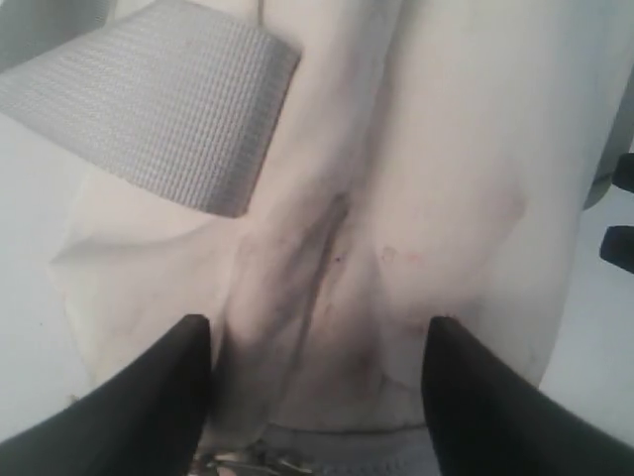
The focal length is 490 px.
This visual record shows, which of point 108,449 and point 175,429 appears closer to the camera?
point 108,449

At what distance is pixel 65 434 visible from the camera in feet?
0.220

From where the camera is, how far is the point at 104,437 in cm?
6.7

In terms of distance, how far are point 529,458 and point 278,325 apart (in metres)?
0.057

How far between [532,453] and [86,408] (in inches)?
2.55

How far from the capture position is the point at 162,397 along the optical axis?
81mm

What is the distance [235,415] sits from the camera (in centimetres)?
10.9

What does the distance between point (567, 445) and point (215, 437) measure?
0.235 feet

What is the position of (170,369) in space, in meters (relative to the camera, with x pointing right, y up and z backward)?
(-0.026, -0.027, -0.087)

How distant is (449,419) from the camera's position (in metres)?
0.101

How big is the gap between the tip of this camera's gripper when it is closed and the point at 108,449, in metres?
0.063

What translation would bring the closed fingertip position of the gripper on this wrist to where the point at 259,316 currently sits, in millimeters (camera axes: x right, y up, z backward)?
(-14, 10, 12)

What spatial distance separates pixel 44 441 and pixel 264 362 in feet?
0.167

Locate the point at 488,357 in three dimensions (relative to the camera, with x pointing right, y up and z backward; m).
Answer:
(0.034, -0.028, -0.096)

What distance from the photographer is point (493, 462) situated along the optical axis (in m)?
0.080

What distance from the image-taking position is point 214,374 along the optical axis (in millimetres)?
112

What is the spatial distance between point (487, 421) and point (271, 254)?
0.052 metres

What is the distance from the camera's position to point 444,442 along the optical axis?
104 mm

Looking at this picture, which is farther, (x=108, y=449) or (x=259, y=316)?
(x=259, y=316)

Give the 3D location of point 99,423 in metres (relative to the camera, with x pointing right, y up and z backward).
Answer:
(-0.031, -0.030, -0.070)

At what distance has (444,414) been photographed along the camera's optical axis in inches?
4.09

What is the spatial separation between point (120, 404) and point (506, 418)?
0.196 feet
